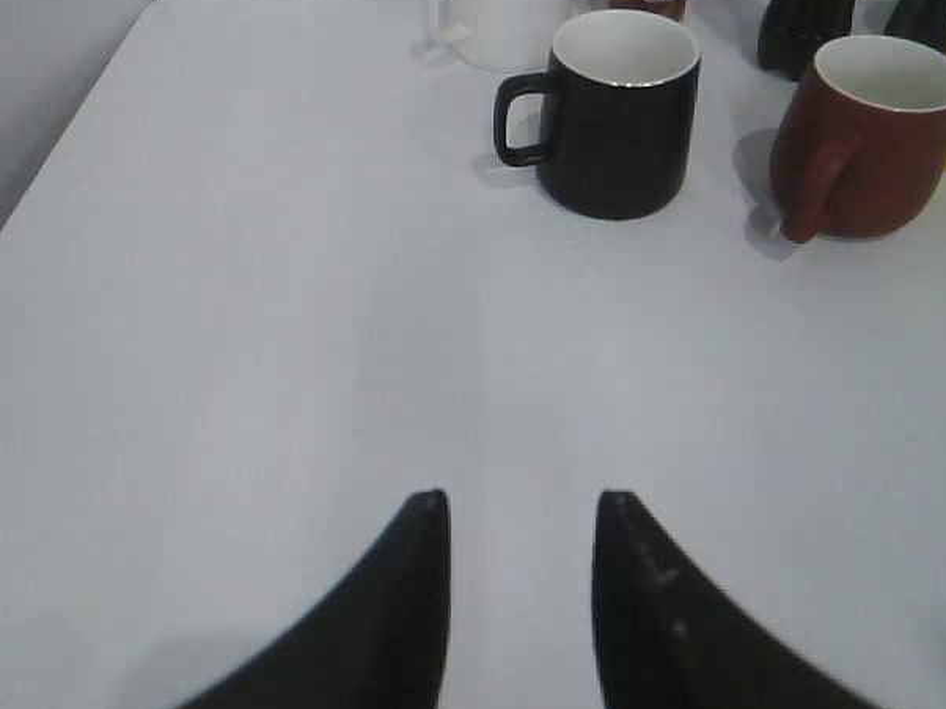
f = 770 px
Say whether the arm needs to shift left or right to align with the black cup seen at x=619, y=84. Answer in JSON.

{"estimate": "right"}

What distance along the pointing axis separates the jaws from the black cup seen at x=619, y=84 (cm)? Round it. Answer in JSON.

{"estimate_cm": 30}

How far do you have to raise or lower the gripper, in its own frame, to point straight at the black cup seen at x=619, y=84 (cm)? Round it. Answer in JSON. Use signs: + is up.

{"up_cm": 6}

